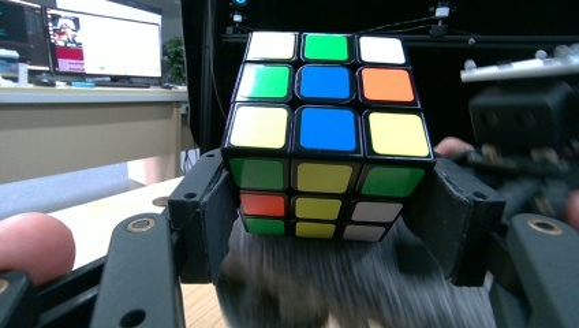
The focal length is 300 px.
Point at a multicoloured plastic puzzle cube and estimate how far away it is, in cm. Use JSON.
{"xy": [328, 159], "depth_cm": 8.2}
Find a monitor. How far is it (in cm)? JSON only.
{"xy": [103, 45], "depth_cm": 185.0}
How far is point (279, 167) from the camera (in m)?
0.087
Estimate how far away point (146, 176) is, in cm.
204.3
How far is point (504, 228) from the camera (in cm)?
7.0
